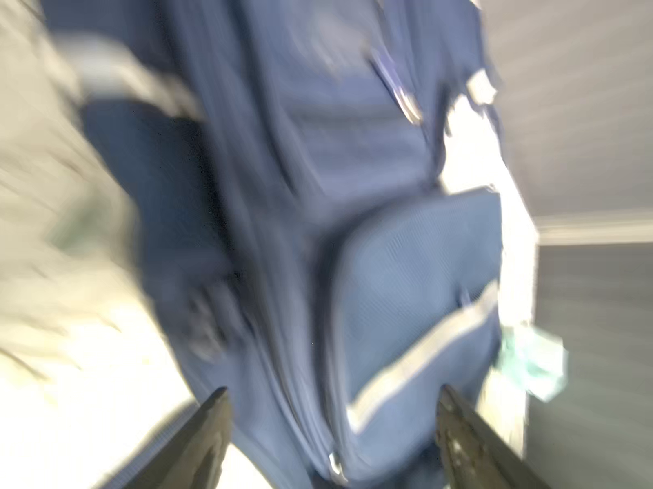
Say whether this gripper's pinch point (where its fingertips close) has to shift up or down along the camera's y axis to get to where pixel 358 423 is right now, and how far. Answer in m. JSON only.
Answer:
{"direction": "down", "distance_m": 0.049}

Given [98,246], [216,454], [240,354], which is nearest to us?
[216,454]

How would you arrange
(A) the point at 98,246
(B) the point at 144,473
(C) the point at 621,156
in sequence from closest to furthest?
(B) the point at 144,473
(A) the point at 98,246
(C) the point at 621,156

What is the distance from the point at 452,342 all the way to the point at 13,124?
0.28 m

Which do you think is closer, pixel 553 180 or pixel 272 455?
pixel 272 455

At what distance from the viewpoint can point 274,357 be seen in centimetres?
15.2

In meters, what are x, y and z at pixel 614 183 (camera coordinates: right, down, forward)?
(0.610, -0.120, 0.567)

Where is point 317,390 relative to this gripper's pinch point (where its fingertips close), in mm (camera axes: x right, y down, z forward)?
(-6, 27, 63)

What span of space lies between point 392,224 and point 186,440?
0.13 metres

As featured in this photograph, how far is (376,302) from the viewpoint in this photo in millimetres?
163

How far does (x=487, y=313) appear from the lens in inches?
10.04

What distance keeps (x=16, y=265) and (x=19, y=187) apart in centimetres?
3.0

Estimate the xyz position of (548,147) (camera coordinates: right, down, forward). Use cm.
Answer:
(45.4, -18.5, 55.0)

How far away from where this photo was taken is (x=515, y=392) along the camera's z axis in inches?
22.57

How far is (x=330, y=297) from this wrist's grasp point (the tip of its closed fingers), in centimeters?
6.0

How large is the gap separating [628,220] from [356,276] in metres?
0.85

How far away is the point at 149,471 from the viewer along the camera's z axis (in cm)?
6.4

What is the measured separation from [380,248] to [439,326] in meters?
0.09

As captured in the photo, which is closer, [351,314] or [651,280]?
[351,314]

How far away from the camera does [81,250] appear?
0.13 meters

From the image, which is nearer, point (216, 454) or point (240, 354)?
point (216, 454)

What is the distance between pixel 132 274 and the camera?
0.14 m

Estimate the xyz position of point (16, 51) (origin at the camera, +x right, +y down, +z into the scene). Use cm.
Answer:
(-12.9, -7.5, 11.7)

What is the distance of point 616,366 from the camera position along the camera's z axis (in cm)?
58.1

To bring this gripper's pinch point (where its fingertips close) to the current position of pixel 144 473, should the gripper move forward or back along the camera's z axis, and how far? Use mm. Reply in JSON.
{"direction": "back", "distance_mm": 31}

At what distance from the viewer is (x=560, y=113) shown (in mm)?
483

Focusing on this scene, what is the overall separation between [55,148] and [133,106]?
3.8 centimetres
